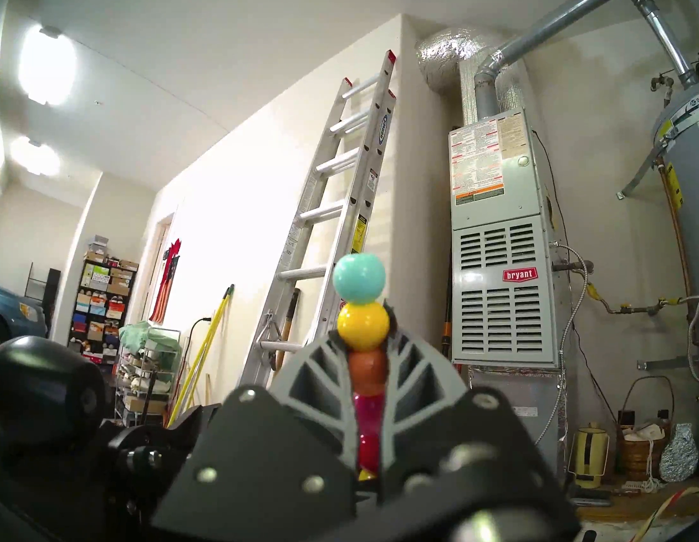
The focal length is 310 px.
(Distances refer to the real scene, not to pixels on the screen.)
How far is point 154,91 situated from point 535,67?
3.36 m

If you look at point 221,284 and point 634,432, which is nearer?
point 634,432

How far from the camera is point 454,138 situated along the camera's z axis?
1.33 meters

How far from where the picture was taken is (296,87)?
2.46 m

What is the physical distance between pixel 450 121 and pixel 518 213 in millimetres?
1444

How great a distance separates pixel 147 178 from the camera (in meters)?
4.36

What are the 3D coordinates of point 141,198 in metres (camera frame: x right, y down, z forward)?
(-3.316, -1.125, 4.638)

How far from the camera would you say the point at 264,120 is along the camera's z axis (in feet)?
8.87

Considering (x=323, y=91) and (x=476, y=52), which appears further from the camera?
(x=323, y=91)

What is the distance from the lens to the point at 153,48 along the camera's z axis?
2195 millimetres

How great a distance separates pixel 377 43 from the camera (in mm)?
1871

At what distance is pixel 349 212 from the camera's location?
1240 mm

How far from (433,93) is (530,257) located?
1550 mm

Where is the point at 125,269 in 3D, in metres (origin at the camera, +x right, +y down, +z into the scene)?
(-3.260, -0.001, 4.267)

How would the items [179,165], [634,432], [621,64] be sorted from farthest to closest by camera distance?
[179,165] > [621,64] > [634,432]

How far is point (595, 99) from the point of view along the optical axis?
1578 millimetres

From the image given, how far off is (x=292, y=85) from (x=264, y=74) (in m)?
0.24

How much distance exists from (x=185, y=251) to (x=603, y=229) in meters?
3.47

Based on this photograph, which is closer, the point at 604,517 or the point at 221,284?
the point at 604,517

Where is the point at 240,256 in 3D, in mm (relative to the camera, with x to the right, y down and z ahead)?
(-810, -104, 2284)

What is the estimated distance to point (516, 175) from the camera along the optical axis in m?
1.09

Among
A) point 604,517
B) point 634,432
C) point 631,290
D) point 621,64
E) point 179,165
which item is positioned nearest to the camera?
point 604,517

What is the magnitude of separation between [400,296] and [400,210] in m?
0.42
